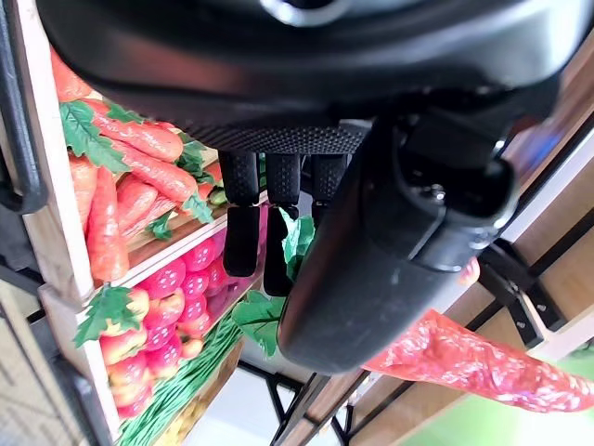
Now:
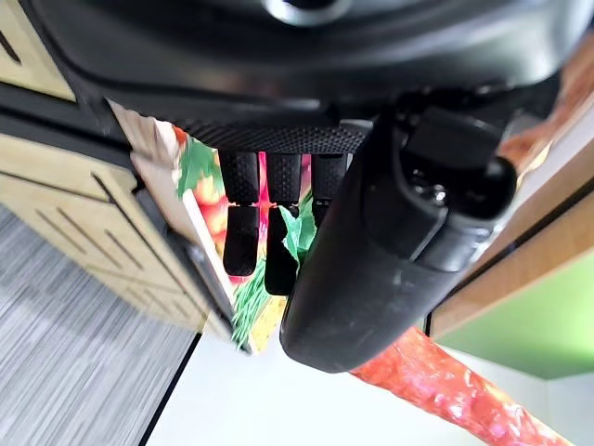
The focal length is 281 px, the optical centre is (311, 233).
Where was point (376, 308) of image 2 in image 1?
on the gripper
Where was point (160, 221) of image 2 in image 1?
[50, 347]
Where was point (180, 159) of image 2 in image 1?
[91, 301]
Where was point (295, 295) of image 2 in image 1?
on the gripper
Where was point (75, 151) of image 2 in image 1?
out of view
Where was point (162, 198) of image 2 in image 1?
[61, 328]
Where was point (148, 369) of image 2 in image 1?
out of view
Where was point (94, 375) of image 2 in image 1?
out of view
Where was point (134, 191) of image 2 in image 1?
[30, 317]
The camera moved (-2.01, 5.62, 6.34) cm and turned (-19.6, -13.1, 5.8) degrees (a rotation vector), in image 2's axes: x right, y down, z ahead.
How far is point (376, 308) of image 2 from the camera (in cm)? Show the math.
In image 1: it moves with the camera, so can't triangulate
Depth: about 6.1 cm
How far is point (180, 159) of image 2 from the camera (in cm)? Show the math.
In image 1: (91, 301)
Lens distortion: small
Corrected for the turn = (91, 301) rotated by (19.6, 13.1, -5.8) degrees = (187, 216)
Shift in y = 216 - 159 = 57 px
Pixels from centre = 216 - 233 = -17 px
Depth = (focal length * move down - pixels from centre * move ahead) / shift = (281 * 5.62 - (-17) * 6.34) / 57 = (1579.22 - (-107.78)) / 57 = 1687 / 57 = 29.6 cm
